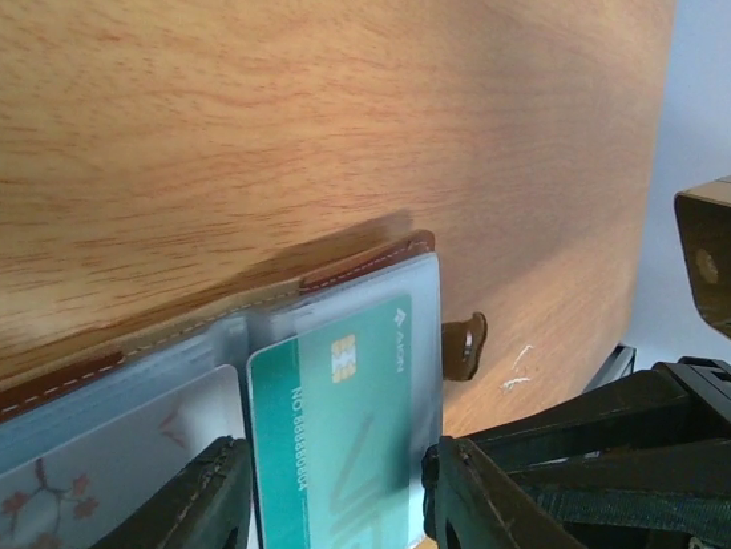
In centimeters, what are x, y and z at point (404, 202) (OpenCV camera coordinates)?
(1.2, -2.2, 16.4)

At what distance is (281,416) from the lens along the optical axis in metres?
0.111

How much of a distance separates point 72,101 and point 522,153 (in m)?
0.203

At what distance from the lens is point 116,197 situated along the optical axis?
87mm

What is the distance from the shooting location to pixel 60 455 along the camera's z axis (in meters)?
0.075

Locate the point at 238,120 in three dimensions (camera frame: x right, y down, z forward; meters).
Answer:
(-0.026, -0.032, 0.106)

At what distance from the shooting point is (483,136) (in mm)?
204

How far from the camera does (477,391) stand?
241 mm

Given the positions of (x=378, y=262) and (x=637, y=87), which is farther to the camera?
(x=637, y=87)

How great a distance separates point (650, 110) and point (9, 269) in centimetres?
54.8

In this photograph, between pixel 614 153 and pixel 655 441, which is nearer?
pixel 655 441

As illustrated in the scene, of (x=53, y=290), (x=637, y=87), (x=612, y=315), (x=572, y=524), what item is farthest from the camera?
(x=612, y=315)

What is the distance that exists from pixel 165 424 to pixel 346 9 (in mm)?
104

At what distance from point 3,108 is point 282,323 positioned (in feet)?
0.200

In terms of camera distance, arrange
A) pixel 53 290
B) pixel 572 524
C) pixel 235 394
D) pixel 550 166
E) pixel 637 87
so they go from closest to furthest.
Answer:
pixel 53 290
pixel 235 394
pixel 572 524
pixel 550 166
pixel 637 87

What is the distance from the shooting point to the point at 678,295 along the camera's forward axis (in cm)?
59.2

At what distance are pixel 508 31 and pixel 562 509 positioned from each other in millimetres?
174

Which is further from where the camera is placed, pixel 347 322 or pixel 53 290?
pixel 347 322

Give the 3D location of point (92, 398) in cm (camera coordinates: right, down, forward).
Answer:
(-4.3, 1.9, 7.9)

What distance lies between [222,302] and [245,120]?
3.8cm

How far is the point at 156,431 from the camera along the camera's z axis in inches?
3.49

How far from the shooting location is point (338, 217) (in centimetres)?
13.8

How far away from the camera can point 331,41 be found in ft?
0.413
